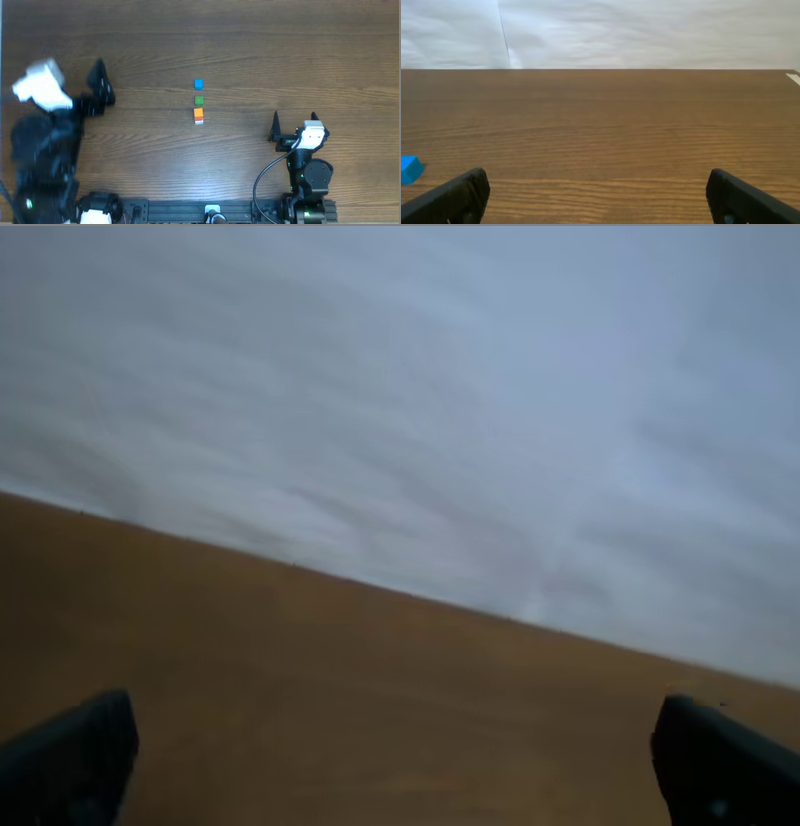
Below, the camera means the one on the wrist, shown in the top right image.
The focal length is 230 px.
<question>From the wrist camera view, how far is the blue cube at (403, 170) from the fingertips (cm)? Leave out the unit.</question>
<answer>32.1</answer>
